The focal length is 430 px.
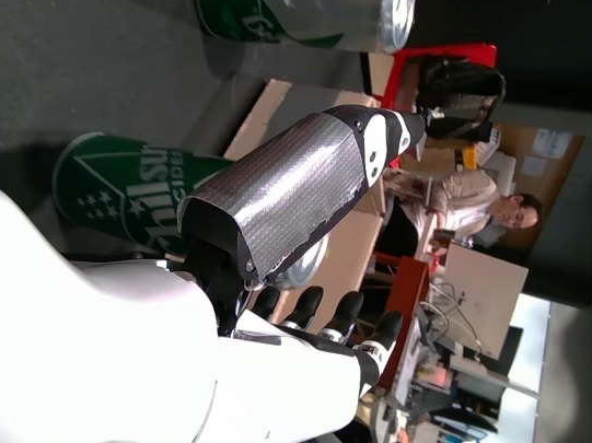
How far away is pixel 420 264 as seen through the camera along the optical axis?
140.6 centimetres

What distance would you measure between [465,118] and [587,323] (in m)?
3.720

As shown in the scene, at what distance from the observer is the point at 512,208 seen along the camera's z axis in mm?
2218

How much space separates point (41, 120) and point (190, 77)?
11.0cm

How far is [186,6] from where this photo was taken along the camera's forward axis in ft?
0.880

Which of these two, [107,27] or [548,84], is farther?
[548,84]

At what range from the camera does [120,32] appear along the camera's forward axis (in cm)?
23.0

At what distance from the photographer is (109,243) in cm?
26.0

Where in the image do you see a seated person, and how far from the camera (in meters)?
(471,199), 2.220 meters

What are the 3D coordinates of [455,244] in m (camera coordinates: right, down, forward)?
(0.719, 0.103, 1.925)

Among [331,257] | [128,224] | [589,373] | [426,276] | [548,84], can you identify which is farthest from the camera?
[589,373]

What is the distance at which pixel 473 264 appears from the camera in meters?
1.880

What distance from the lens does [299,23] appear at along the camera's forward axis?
0.253 meters

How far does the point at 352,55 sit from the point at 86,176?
0.439 metres

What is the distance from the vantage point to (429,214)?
1999mm

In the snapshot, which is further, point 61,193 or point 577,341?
point 577,341

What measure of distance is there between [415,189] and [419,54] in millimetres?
791

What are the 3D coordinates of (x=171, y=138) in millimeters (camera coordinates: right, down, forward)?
(-82, -55, 285)
